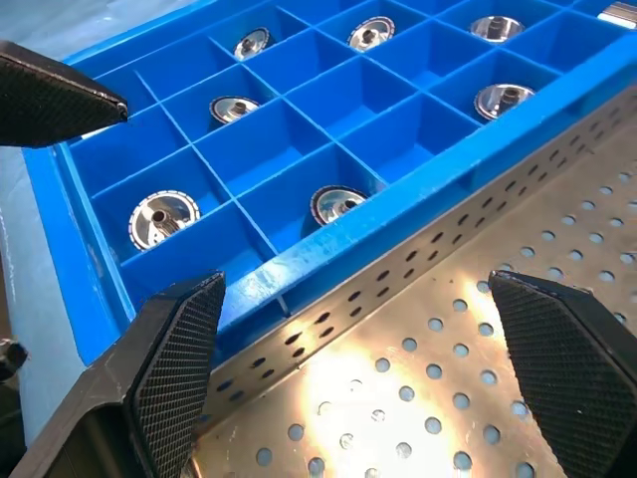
Q1. Estimate the distance between the camera and the surface at (448, 228). Use centimeters. Answer in JSON.
A1. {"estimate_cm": 17.7}

Q2. Need to know the nearer one: the surface at (246, 290) or the surface at (560, 98). Answer in JSON.
A2. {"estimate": "surface at (246, 290)"}

Q3. Under 7 cm from the camera, the surface at (452, 410)? Answer in JSON.
A3. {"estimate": false}

